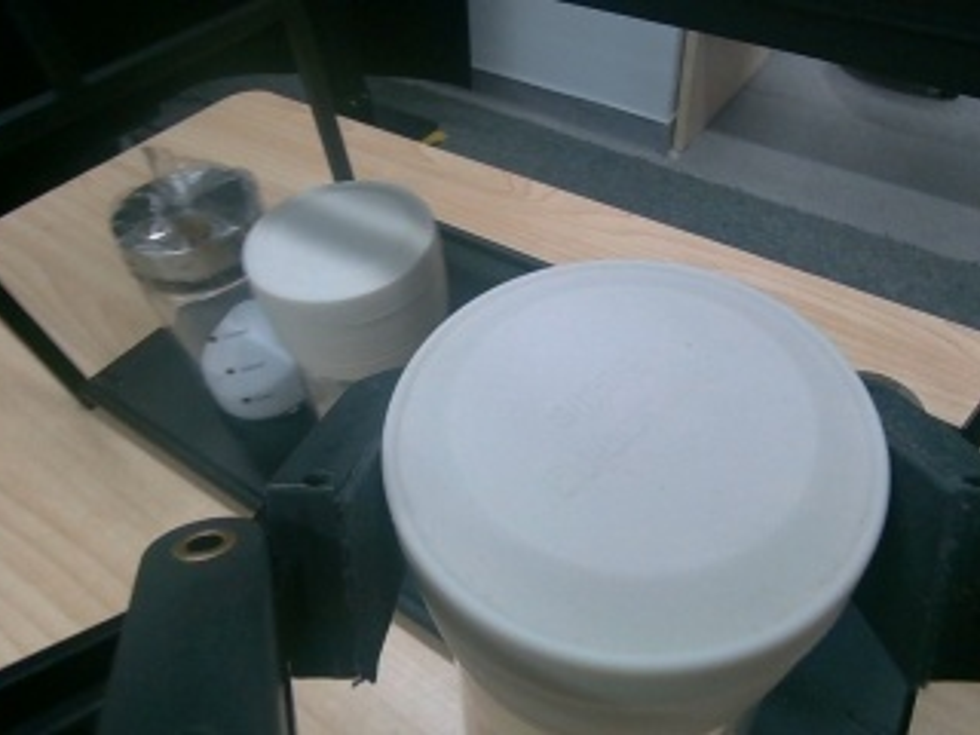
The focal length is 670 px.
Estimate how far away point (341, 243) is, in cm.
22.0
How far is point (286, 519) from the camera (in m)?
0.069
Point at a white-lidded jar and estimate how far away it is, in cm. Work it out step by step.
Location: (638, 473)
Endpoints: (387, 497), (886, 497)
Size in the image = 886 − 387 = 499 px
Real size ≈ 5.3 cm
Depth = focal length × real size / size in the image = 670 × 5.3 / 499 = 7.1 cm
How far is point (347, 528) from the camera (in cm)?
6.9
